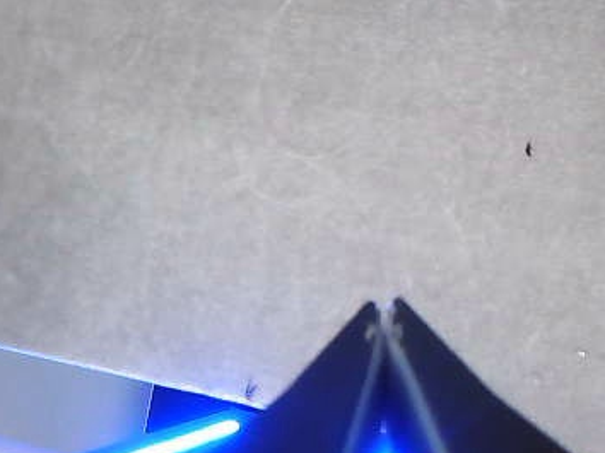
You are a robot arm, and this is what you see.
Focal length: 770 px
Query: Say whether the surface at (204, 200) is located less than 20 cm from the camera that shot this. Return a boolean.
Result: False
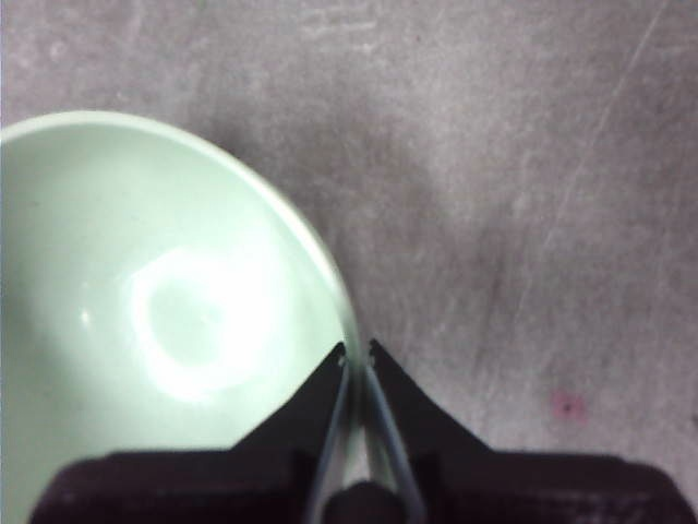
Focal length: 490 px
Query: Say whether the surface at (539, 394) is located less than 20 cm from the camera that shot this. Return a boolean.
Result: True
